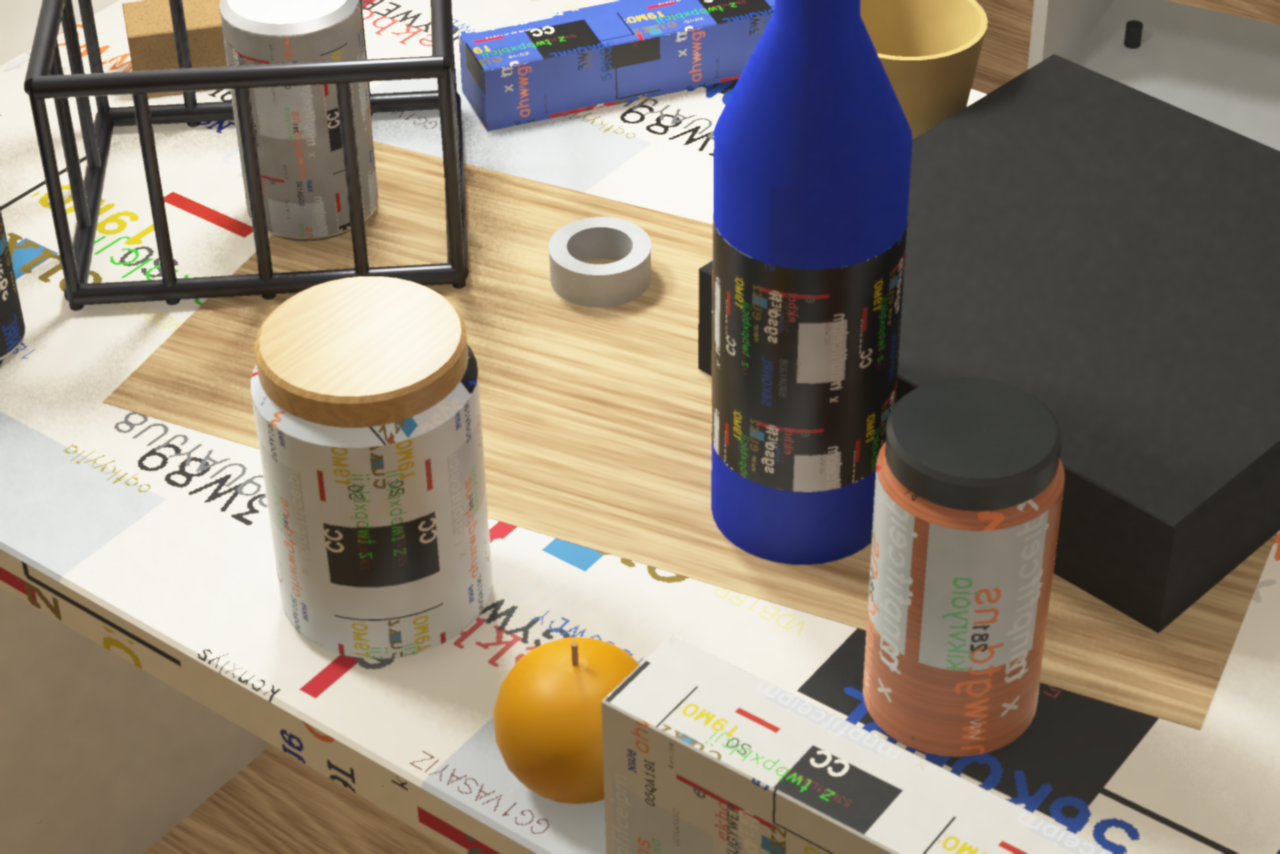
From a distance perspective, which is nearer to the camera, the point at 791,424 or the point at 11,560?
the point at 791,424

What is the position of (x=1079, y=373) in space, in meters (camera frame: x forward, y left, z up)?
(1.031, -0.184, 0.022)

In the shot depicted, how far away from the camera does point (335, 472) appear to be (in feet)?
3.01

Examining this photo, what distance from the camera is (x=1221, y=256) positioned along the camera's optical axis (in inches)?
43.16

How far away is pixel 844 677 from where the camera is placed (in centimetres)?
97.4

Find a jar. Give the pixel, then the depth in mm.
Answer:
(373, 466), 916 mm

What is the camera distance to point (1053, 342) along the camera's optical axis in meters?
1.05

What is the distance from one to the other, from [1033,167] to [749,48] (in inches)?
8.90

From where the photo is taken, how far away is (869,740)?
0.83 m

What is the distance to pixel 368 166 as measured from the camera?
3.977ft

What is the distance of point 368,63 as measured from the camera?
3.626 feet

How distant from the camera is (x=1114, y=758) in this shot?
3.076ft

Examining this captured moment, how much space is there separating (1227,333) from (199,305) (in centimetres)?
47.9

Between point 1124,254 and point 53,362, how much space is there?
0.49 metres

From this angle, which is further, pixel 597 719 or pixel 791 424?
pixel 791 424

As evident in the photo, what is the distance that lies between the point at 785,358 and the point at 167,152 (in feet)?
1.51

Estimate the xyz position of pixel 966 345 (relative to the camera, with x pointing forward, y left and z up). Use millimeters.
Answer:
(1047, -139, 35)

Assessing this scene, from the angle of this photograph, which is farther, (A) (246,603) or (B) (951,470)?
(A) (246,603)
